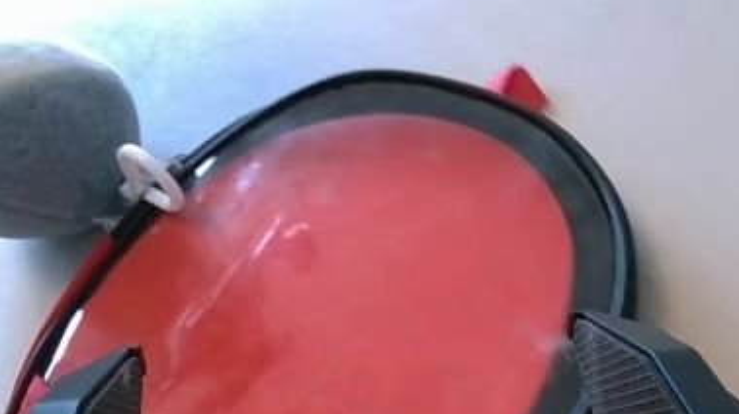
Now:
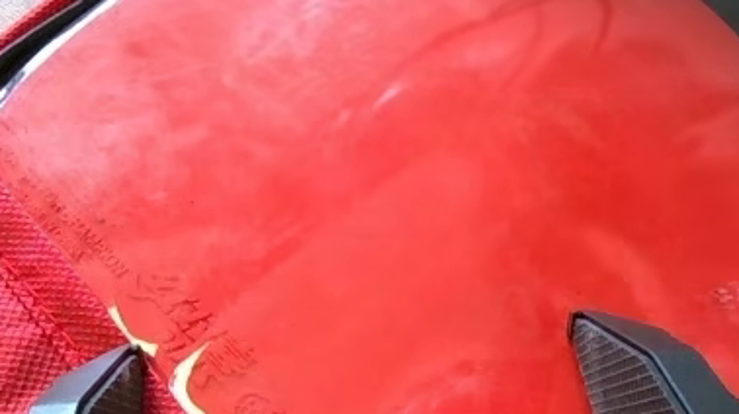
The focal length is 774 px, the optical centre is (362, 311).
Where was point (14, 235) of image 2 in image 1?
out of view
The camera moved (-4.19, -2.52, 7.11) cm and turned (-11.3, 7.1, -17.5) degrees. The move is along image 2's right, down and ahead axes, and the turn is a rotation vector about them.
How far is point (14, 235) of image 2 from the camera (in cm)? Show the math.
Match in image 1: out of view, so can't triangulate
Depth by eye ≈ 13.9 cm
